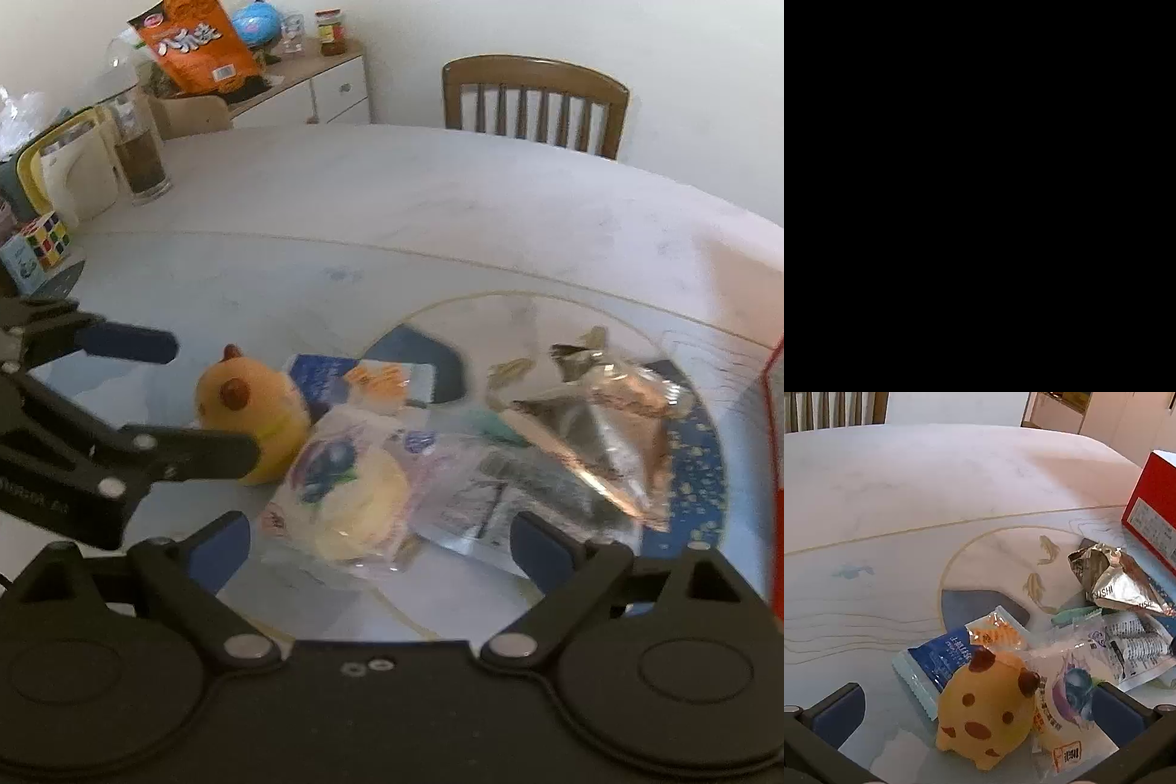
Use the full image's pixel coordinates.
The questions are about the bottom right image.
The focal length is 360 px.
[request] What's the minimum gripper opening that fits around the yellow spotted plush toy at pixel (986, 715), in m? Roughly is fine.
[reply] 0.05 m.
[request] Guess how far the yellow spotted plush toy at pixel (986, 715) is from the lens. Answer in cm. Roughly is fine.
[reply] 16 cm.
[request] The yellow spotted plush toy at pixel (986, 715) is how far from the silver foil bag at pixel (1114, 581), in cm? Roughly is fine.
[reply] 17 cm.
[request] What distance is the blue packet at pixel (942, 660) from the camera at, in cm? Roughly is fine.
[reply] 23 cm.
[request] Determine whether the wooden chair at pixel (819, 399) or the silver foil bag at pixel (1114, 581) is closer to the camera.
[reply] The silver foil bag.
